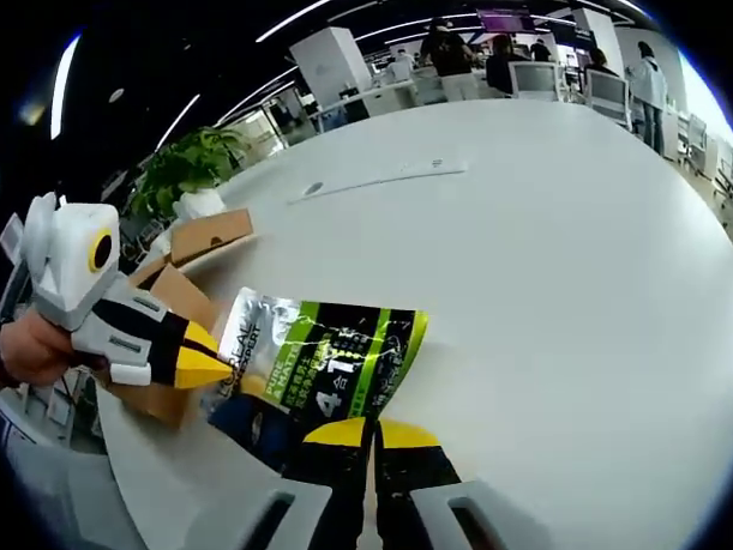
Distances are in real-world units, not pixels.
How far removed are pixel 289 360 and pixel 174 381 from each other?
0.090 meters

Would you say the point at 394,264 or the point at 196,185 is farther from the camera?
the point at 196,185

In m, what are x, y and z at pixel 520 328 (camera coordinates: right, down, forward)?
(0.094, 0.031, 0.133)

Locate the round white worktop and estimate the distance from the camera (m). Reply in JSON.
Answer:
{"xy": [541, 242], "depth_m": 0.171}

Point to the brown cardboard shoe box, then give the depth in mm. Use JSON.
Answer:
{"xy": [184, 304], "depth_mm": 222}

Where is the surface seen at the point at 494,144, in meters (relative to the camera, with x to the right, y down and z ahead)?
(0.200, -0.213, 0.329)

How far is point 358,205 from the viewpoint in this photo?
31.7 cm

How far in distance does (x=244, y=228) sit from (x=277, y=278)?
125 millimetres

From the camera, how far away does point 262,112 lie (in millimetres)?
4715

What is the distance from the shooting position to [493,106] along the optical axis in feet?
1.743

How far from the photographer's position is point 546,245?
167 millimetres

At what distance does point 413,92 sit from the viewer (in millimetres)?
2554

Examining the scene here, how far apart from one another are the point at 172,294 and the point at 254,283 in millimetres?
103

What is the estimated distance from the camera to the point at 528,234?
0.182 m

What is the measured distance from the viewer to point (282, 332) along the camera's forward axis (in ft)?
0.536

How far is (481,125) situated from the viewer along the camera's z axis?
41.9cm

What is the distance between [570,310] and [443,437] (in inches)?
4.47

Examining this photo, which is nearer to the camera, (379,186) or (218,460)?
(218,460)

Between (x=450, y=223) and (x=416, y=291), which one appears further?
(x=450, y=223)
